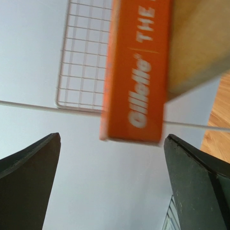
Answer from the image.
How big is the sideways gap from the hand to the orange Gillette box at (135, 72), and which way (inches)? Count left as positive.

-0.4

How far does the camera sit from the orange Gillette box at (135, 72) (inches)?

3.6

